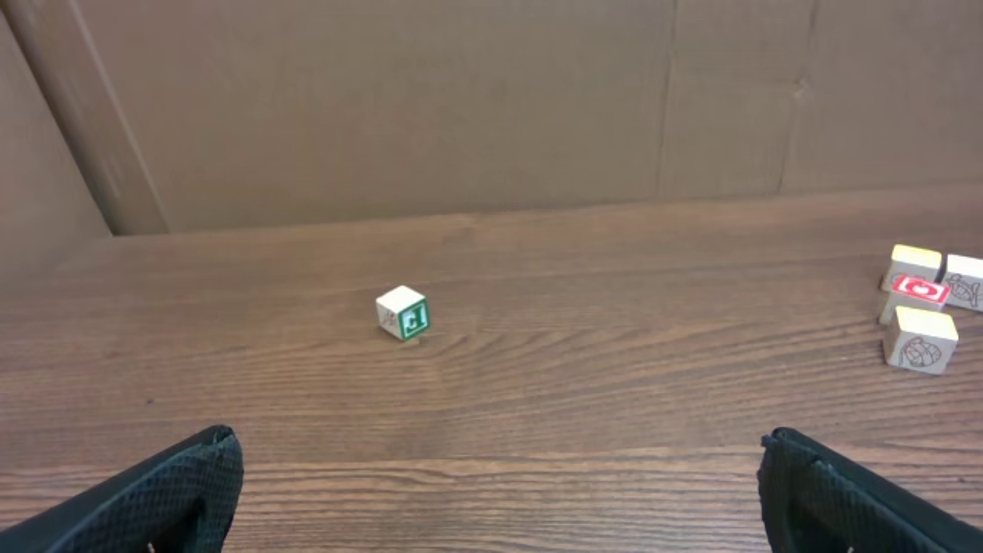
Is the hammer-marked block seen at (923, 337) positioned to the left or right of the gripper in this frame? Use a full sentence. The hammer-marked block seen at (923, 337) lies to the gripper's right.
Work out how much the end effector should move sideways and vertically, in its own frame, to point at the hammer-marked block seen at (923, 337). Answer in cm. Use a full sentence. To line the gripper up with the hammer-marked block seen at (923, 337) in its own frame, it should move 27.5 centimeters to the right and 10.0 centimeters down.
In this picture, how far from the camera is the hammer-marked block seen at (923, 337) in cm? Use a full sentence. The camera sees the hammer-marked block seen at (923, 337) at a depth of 31.5 centimeters.
